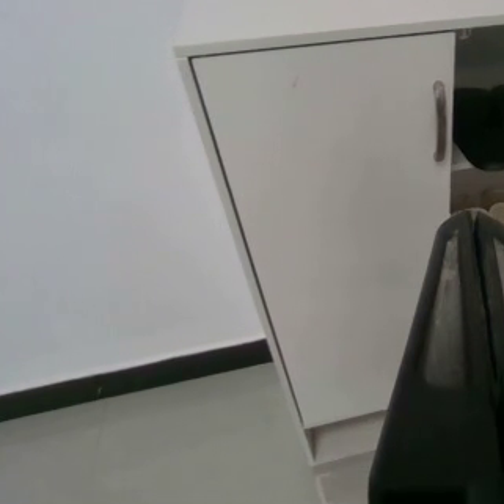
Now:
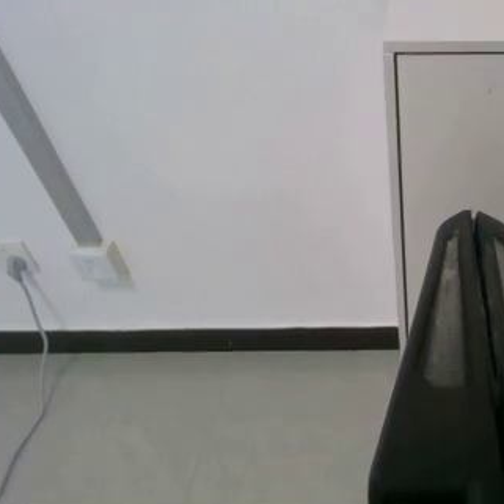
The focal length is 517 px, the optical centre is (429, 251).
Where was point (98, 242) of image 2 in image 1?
out of view
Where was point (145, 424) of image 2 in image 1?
[10, 500]
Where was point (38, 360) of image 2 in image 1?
out of view
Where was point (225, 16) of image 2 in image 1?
[12, 39]
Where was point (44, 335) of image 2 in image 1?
out of view
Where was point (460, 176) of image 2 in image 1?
[287, 171]
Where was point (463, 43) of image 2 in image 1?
[255, 41]
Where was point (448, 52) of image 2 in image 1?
[242, 52]
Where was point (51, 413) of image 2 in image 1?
out of view
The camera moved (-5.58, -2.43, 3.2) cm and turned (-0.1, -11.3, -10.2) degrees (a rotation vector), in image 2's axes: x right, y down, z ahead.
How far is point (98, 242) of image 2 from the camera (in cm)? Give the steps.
Same point in image 1: out of view, so can't triangulate
Estimated depth ≈ 95.8 cm
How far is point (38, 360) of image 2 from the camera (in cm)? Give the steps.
Same point in image 1: out of view, so can't triangulate
Estimated depth ≈ 116.3 cm
